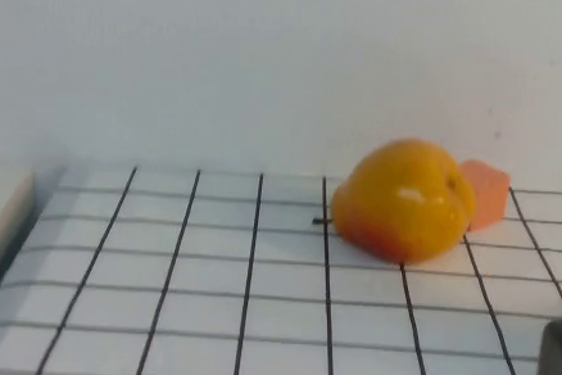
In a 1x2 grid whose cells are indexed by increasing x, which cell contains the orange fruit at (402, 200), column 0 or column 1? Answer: column 1
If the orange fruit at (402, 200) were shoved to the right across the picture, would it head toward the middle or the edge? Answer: the edge
